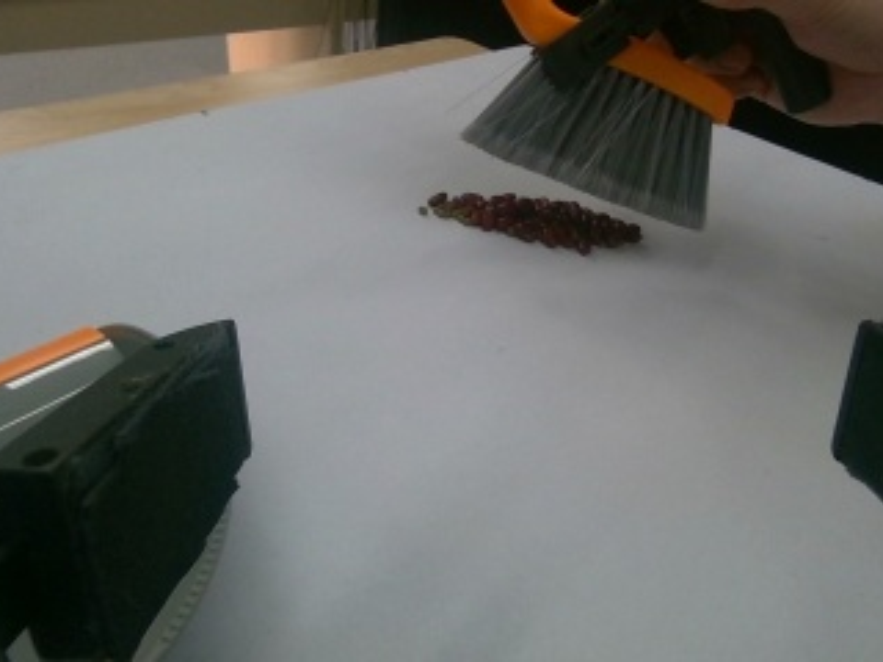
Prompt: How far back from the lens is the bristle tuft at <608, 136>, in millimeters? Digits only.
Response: 308

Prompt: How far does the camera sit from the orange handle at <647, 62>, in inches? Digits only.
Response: 12

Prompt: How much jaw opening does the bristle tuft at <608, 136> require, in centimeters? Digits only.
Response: 6

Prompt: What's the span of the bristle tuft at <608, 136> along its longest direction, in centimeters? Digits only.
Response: 12

